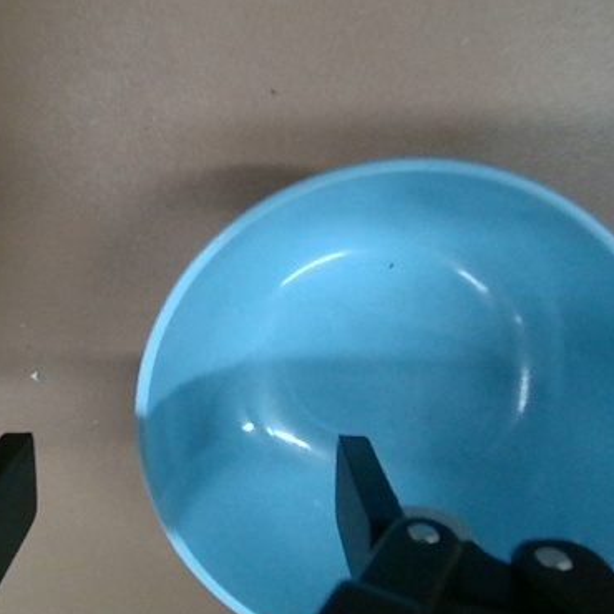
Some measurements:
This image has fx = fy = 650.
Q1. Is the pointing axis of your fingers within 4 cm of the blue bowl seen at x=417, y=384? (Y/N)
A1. N

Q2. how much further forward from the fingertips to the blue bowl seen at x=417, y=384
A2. 43 mm

